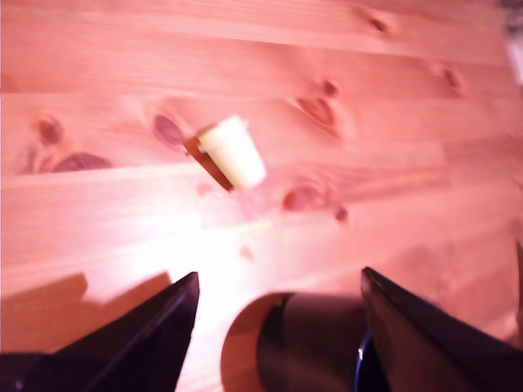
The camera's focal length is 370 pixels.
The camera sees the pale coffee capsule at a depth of 23 centimeters.
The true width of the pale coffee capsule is 3 centimeters.
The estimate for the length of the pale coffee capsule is 4 centimeters.
